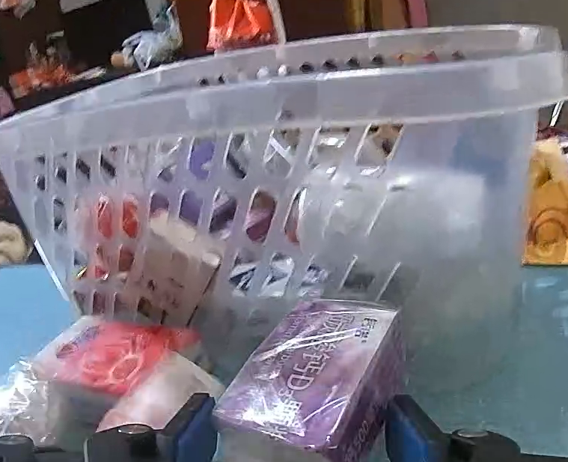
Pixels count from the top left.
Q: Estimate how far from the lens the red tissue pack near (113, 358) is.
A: 23.1 centimetres or so.
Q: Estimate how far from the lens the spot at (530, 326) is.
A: 24.0 centimetres or so.
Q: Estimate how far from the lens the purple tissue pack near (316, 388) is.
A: 12.7 centimetres or so.
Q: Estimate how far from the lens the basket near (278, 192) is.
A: 19.3 centimetres or so.
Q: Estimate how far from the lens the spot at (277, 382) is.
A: 13.1 centimetres or so.
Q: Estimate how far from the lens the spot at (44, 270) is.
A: 42.2 centimetres or so.
